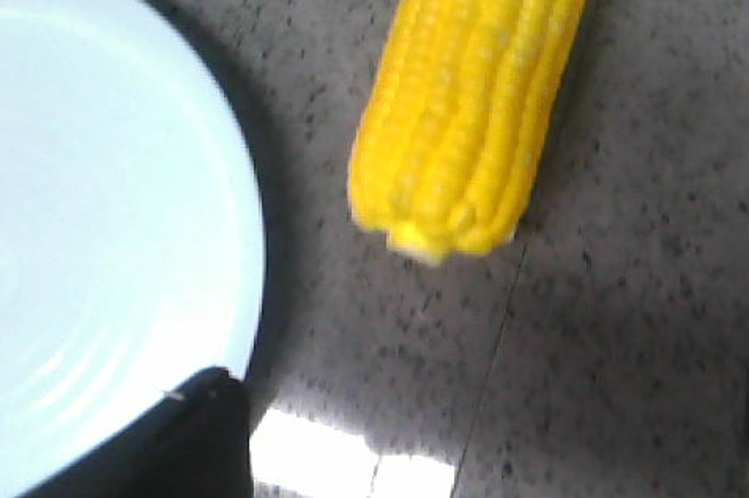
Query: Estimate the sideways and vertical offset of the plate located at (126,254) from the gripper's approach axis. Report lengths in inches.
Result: left 4.3, down 0.9
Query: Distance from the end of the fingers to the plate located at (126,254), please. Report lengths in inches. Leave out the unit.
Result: 6.2
